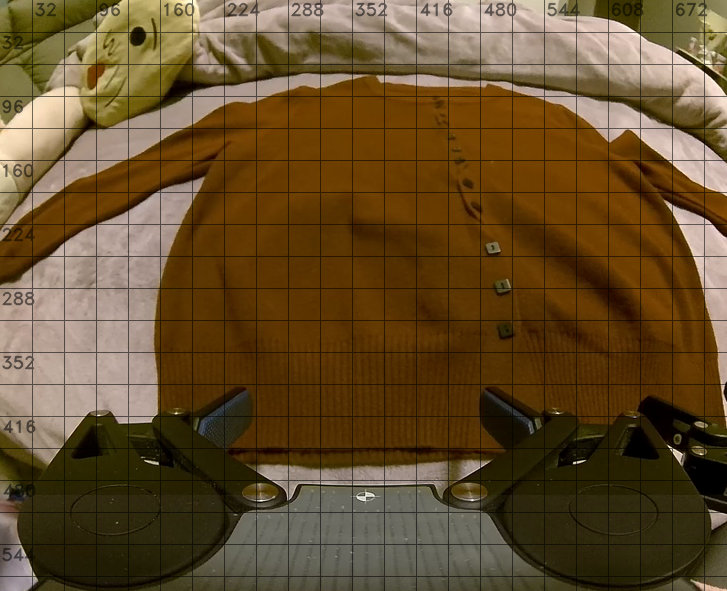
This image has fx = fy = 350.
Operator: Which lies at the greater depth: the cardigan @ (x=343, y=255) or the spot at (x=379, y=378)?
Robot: the cardigan @ (x=343, y=255)
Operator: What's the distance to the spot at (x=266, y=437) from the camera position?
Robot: 17.8 cm
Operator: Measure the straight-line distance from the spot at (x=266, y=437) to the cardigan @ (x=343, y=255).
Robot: 13.0 cm
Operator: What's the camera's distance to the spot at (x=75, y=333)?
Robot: 21.8 cm
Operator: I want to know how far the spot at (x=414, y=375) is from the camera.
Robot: 19.0 cm
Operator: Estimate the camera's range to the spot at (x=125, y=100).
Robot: 46.0 cm
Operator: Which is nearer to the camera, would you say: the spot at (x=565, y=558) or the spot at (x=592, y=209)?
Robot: the spot at (x=565, y=558)
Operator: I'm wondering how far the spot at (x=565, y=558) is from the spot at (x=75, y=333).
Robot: 32.7 cm
